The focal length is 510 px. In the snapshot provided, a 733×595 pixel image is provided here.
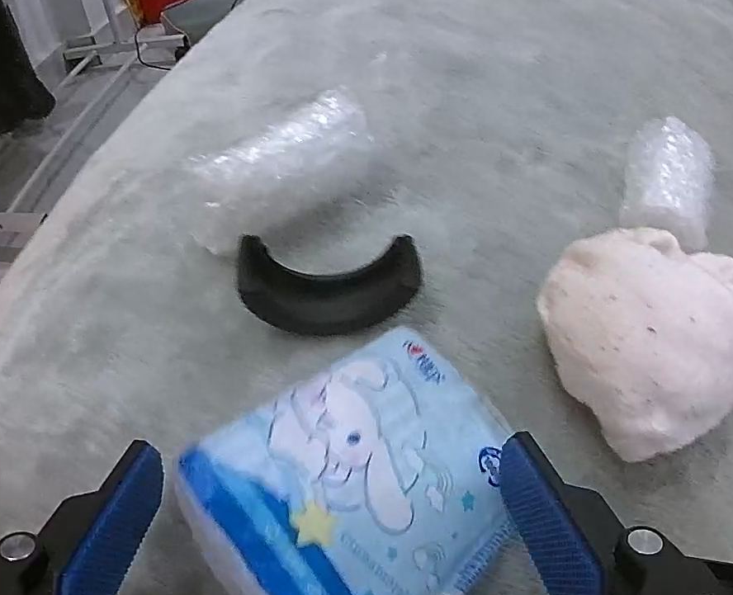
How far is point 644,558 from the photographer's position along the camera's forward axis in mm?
66

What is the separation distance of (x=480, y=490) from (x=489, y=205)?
107 mm

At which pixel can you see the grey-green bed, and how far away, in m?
(456, 20), 0.290 m

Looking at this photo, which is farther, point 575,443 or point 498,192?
point 498,192

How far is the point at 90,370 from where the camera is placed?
0.138 meters

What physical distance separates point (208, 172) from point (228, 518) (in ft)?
0.323

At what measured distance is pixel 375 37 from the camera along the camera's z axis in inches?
10.69

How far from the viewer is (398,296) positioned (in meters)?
0.140

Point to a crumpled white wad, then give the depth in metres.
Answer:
[652,342], 0.105 metres

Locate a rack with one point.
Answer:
(79, 58)

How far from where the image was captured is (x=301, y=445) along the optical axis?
106 millimetres

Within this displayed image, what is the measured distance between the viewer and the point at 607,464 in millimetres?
120

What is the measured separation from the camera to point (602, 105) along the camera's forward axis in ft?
0.756

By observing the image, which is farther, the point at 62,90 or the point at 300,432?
the point at 62,90

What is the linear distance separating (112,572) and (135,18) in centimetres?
161.6

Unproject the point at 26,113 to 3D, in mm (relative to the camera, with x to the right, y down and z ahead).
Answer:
(-426, -237, 506)

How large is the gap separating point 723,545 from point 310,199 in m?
0.167

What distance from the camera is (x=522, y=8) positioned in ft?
1.017

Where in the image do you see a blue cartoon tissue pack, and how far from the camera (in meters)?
(348,498), 0.099 meters

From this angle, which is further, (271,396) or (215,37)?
(215,37)

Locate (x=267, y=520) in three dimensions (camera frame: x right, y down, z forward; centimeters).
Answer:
(-2.0, 4.6, 9.5)
